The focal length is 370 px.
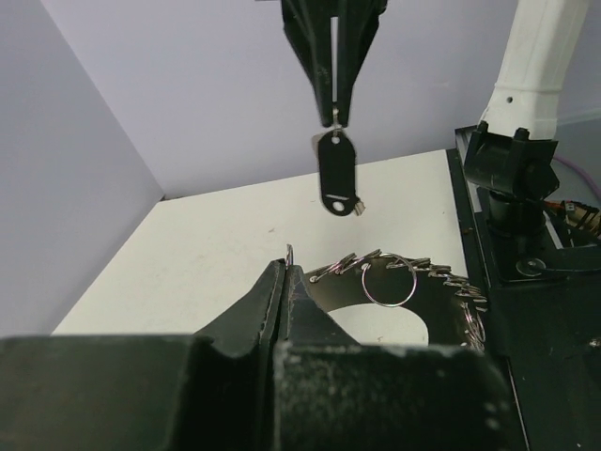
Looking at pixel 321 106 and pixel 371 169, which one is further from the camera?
pixel 371 169

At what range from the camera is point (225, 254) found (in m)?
0.673

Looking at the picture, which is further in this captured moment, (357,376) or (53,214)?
(53,214)

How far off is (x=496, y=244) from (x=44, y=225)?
75.9 centimetres

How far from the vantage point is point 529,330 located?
0.383m

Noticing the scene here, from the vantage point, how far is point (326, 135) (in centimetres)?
18.6

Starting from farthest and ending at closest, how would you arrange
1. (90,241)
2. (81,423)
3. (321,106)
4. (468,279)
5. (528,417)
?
(90,241) > (468,279) > (528,417) > (321,106) > (81,423)

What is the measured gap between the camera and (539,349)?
0.365m

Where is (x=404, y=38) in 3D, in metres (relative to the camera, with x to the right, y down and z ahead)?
(0.185, -0.336, 0.643)

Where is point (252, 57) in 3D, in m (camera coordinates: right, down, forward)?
(-0.091, -0.335, 0.717)

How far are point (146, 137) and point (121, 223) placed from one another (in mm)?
216

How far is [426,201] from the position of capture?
0.600 metres

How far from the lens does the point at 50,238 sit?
69.1cm

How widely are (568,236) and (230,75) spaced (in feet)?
2.120

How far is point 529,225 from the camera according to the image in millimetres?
457

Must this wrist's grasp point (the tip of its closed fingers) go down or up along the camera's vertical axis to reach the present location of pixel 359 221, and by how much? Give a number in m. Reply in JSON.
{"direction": "up", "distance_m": 0.031}

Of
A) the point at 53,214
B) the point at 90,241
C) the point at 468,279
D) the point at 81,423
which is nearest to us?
the point at 81,423

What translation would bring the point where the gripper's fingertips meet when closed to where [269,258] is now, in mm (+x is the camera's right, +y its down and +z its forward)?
(-43, 32, 472)

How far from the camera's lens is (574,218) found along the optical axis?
479mm

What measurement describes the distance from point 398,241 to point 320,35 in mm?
422

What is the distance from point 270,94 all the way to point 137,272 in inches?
17.64

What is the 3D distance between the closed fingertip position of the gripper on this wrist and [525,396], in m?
0.316

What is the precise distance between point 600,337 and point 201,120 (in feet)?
2.571

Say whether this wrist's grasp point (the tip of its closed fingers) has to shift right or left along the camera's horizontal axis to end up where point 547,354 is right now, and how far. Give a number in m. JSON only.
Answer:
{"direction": "right", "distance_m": 0.249}

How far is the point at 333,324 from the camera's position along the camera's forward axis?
8.7 cm

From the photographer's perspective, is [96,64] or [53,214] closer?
[53,214]

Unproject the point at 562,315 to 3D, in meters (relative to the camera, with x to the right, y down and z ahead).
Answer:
(0.277, 0.089, 0.382)
